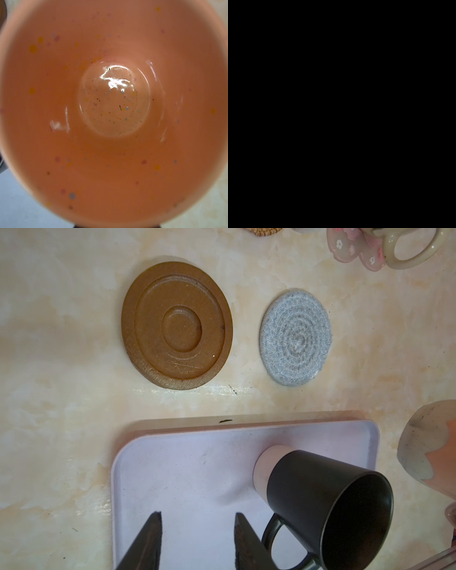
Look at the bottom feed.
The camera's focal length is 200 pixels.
1. does the tool need to go right to center on the black cup seen at <320, 504>
Yes or no?
Yes.
2. TCP to the bare brown coaster seen at <176, 326>, side/vertical/depth components?
Looks like 1.8 centimeters to the left, 6.4 centimeters up and 14.9 centimeters forward.
3. How far does the arm still need to advance before the fingertips are even with the lavender tray seen at <178, 468>?
About 10.6 centimeters.
4. Which direction, left or right, aligns the end effector with the grey crocheted coaster seen at <294, 336>?
Right, judging by the image.
5. Need depth of the pink flower coaster seen at <352, 243> from the camera.
26.5 centimeters.
6. Give the depth of the grey crocheted coaster seen at <294, 336> relative to the camera.
It's about 24.5 centimeters away.
7. Tell me the along-axis distance from the gripper's tips to the black cup seen at <320, 504>.
Approx. 5.0 centimeters.
